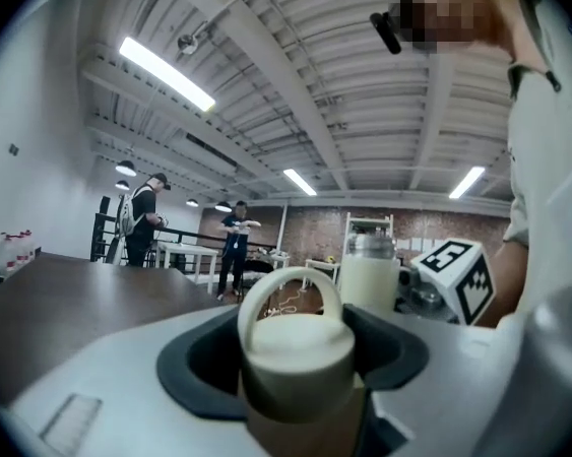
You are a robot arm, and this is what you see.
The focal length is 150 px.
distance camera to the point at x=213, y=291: 2.392 m
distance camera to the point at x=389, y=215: 3.240 m
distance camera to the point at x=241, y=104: 1.830 m
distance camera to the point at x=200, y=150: 2.690 m
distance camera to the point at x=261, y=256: 3.276 m
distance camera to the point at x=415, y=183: 2.419 m
